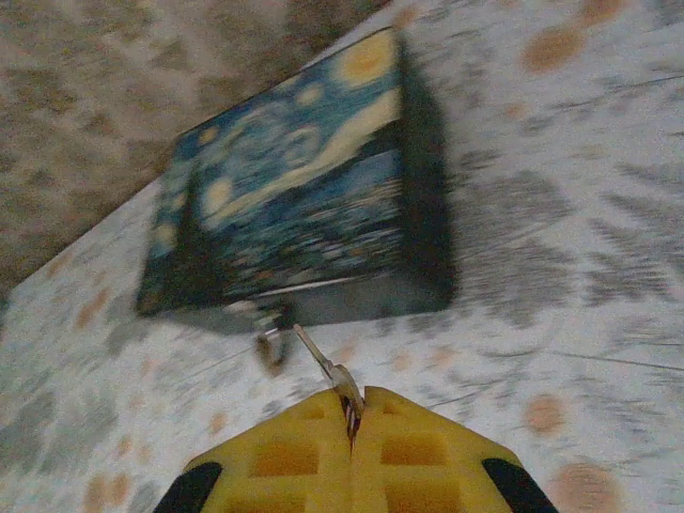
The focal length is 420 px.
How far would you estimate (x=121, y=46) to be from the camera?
43.6 cm

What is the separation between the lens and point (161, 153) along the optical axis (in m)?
0.566

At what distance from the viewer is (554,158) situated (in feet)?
0.894

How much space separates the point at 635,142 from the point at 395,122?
0.476 feet

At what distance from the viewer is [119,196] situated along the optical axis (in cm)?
62.0

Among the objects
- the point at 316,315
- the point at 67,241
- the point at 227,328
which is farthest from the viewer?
the point at 67,241

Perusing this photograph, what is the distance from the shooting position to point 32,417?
547 millimetres

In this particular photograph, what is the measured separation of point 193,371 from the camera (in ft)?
1.308

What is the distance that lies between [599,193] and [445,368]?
14.2 centimetres

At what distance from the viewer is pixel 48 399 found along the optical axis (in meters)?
0.539

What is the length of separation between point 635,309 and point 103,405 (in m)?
0.512

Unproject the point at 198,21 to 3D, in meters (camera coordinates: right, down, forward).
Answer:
(-0.152, -0.243, 0.428)

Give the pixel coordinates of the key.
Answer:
[328, 369]

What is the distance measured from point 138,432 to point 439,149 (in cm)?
39.2

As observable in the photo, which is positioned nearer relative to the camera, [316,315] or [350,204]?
[350,204]

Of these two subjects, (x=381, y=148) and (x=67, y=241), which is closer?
(x=381, y=148)

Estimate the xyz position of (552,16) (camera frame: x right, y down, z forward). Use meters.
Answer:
(0.156, -0.180, 0.310)

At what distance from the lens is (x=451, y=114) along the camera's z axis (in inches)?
13.05
